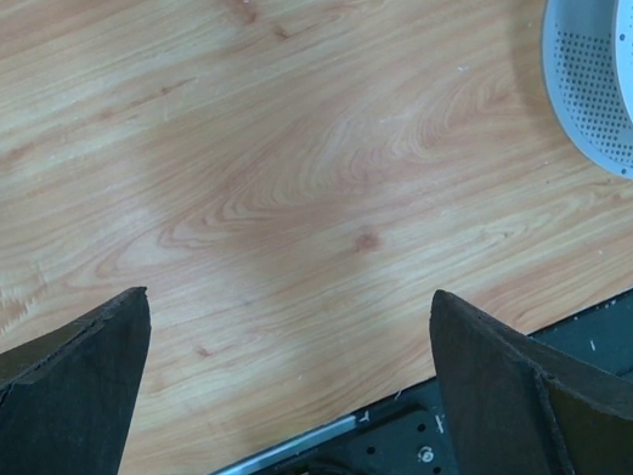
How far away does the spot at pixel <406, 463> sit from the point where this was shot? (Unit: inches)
15.4 in.
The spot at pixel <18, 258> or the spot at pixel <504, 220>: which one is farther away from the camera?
The spot at pixel <504, 220>.
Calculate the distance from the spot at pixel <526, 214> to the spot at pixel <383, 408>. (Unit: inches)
6.8 in.
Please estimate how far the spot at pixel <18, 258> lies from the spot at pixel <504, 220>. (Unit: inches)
12.5 in.
